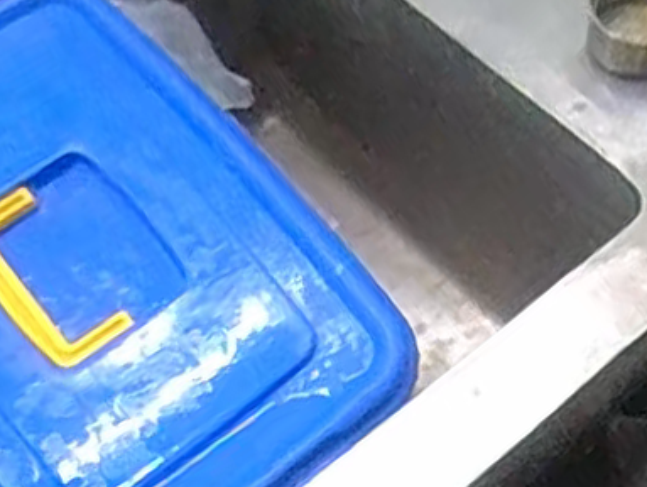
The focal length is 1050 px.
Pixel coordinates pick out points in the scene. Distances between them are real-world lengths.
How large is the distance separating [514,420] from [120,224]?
0.922ft

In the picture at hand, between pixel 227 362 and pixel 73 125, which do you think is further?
pixel 73 125

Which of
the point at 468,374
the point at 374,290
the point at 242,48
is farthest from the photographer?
the point at 242,48

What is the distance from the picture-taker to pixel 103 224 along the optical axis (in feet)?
2.251

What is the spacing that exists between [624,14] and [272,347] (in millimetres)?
327

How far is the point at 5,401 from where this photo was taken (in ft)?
2.073

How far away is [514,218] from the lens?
932 mm

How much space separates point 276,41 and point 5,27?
23.6cm

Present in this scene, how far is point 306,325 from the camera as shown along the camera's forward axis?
643 mm

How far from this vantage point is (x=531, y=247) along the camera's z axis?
0.930 metres

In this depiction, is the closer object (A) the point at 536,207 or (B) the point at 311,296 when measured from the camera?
(B) the point at 311,296

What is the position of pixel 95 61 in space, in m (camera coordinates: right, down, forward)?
(-0.155, -0.123, 0.735)

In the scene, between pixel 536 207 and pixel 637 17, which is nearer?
pixel 637 17

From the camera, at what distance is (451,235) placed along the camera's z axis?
0.950 meters

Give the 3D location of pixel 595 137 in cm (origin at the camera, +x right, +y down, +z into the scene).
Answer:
(17.5, -6.7, 68.0)

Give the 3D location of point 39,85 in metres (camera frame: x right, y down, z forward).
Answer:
(-0.192, -0.106, 0.730)

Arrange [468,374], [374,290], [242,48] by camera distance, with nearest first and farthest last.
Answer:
[468,374] → [374,290] → [242,48]

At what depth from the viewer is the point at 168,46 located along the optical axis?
0.737 metres

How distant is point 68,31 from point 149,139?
4.03 inches

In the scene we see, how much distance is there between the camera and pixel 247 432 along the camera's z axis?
2.025ft

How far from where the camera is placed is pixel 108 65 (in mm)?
735

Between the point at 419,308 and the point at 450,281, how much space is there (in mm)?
38

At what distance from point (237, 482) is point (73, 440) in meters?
0.100
